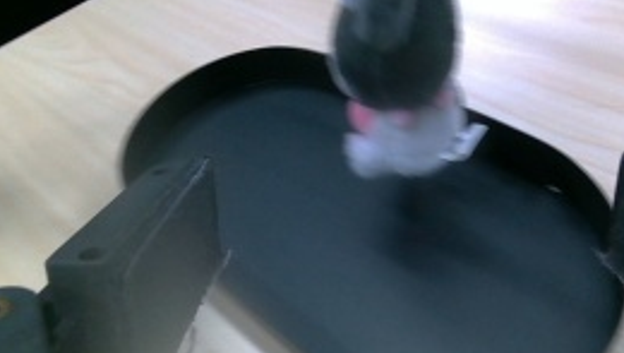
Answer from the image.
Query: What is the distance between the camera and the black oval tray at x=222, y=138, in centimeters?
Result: 35.9
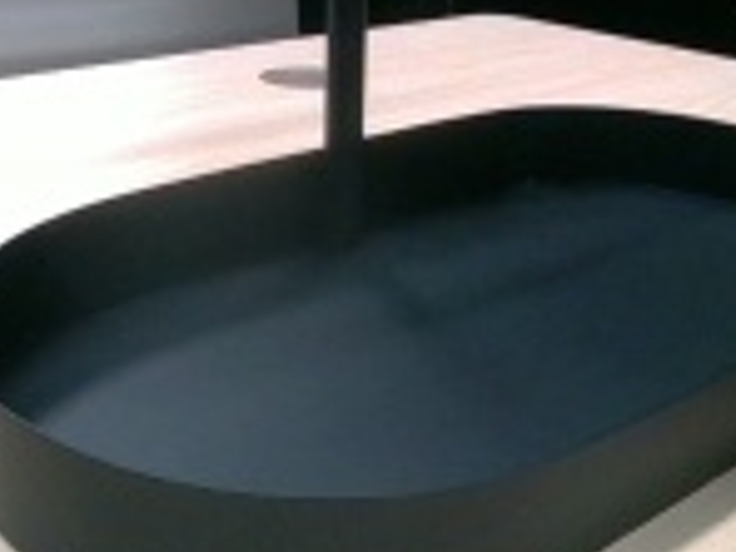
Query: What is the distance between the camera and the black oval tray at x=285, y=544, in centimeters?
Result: 18.2
